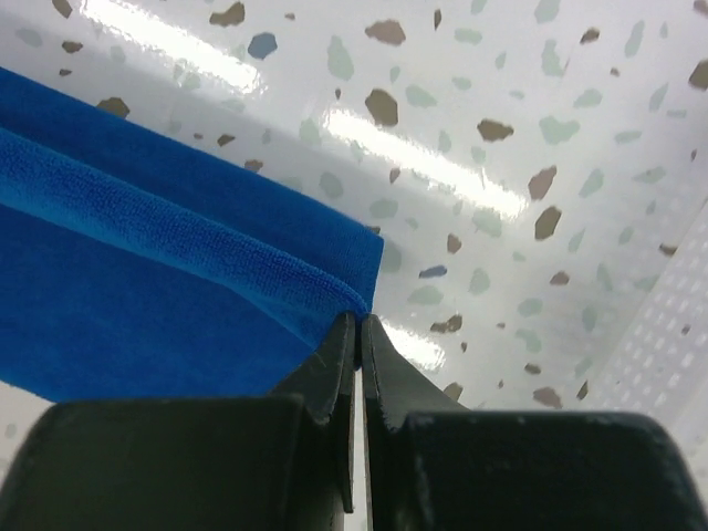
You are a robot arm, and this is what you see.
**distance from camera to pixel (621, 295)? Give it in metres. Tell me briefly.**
0.256 metres, roughly.

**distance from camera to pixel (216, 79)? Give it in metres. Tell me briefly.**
Looks like 0.230 metres.

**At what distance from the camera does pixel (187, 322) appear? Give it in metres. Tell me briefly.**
Approximately 0.240 metres.

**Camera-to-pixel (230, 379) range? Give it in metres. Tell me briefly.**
Roughly 0.248 metres from the viewpoint.

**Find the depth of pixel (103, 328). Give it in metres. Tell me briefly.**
Roughly 0.251 metres from the viewpoint.

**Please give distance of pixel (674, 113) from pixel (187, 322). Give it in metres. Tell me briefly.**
Somewhere around 0.290 metres.

